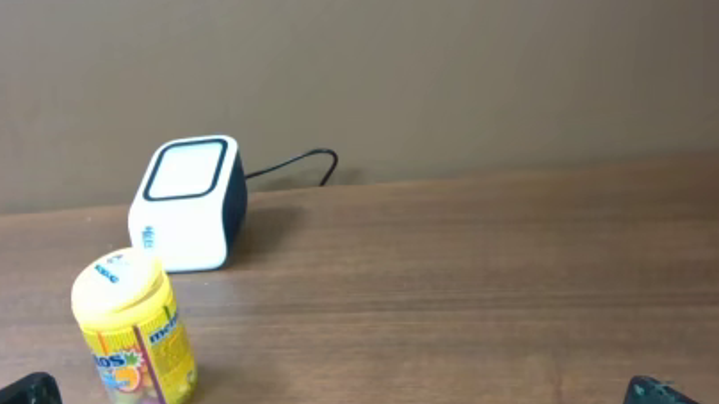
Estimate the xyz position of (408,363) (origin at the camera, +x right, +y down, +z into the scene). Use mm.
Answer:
(31, 104, 376)

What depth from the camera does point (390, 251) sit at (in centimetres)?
50.3

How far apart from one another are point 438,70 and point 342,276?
24.5 centimetres

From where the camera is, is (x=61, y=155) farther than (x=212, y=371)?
Yes

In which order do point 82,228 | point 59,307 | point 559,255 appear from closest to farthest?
point 559,255 → point 59,307 → point 82,228

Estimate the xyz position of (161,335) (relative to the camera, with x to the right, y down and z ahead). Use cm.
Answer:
(-11.7, 7.9, 33.8)

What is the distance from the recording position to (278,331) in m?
0.42

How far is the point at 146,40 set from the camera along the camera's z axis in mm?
607

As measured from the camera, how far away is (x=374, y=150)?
639 mm

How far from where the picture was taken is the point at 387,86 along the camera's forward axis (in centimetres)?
60.4

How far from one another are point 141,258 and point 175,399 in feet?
0.30

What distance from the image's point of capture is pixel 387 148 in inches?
25.05

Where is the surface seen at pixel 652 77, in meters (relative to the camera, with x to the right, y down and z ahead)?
(0.288, -0.123, 0.573)

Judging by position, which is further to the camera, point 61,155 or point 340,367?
point 61,155

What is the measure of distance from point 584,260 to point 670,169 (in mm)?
192

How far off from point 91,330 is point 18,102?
45.2 cm

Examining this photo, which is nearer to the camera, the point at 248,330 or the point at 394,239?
the point at 248,330

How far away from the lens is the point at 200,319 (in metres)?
0.45

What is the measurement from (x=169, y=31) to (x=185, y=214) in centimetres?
22.3

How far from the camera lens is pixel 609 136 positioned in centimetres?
60.5

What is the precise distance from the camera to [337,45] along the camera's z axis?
0.59 m

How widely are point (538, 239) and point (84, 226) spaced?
19.11 inches

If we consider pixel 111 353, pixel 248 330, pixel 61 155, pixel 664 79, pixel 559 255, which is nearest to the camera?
pixel 111 353
